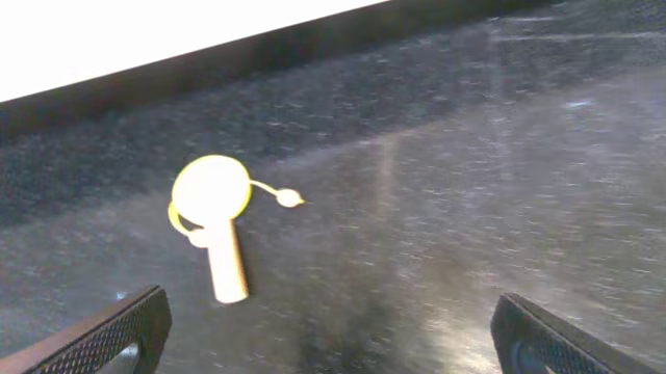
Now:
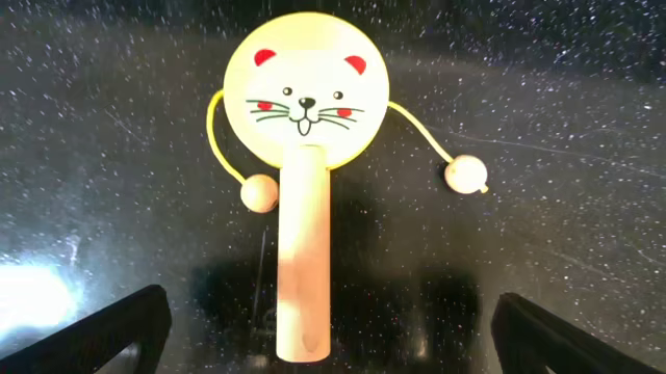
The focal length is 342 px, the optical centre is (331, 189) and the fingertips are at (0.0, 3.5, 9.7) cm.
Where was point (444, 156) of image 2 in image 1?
[276, 194]
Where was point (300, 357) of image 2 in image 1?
[229, 298]
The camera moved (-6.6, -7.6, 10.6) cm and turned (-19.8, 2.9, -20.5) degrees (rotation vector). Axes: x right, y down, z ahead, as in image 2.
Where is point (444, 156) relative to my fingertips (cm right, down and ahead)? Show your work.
Same point in image 1: (276, 194)
Lens distortion: small
Corrected for the turn = (276, 194) rotated by (19.8, -2.9, 20.5) degrees = (278, 48)
Parallax in x = 278 - 444 = -166 px
Pixels from centre = 278 - 331 = -53 px
Depth = (focal length * move right - pixels from centre * move ahead) / parallax = (342 * (-6.6) - (-53) * 10.6) / (-166) = (-2257.2 - (-561.8)) / (-166) = -1695.4 / (-166) = 10.2 cm
Right of the camera = (x - centre x) * depth / focal length = (444 - 331) * 10.2 / 342 = 3.4 cm
Down from the camera = (y - centre y) * depth / focal length = (156 - 189) * 10.2 / 342 = -1.0 cm
From the fingertips = (right, down, depth) - fingertips = (3.4, -1.0, 10.2) - (0.0, 3.5, 9.7) = (3.4, -4.5, 0.5) cm
Would closing now pinch that exact spot? no
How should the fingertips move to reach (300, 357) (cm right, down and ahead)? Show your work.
Same point in image 1: (229, 298)
Lens distortion: small
Corrected for the turn = (229, 298) rotated by (19.8, -2.9, 20.5) degrees = (203, 135)
Parallax in y = 135 - 357 = -222 px
Pixels from centre = 135 - 189 = -54 px
Depth = (focal length * move down - pixels from centre * move ahead) / parallax = (342 * (-7.6) - (-54) * 10.6) / (-222) = (-2599.2 - (-572.4)) / (-222) = -2026.8 / (-222) = 9.1 cm
Right of the camera = (x - centre x) * depth / focal length = (300 - 331) * 9.1 / 342 = -0.8 cm
Down from the camera = (y - centre y) * depth / focal length = (357 - 189) * 9.1 / 342 = 4.5 cm
From the fingertips = (right, down, depth) - fingertips = (-0.8, 4.5, 9.1) - (0.0, 3.5, 9.7) = (-0.8, 1.0, -0.6) cm
Would closing now pinch that exact spot? yes
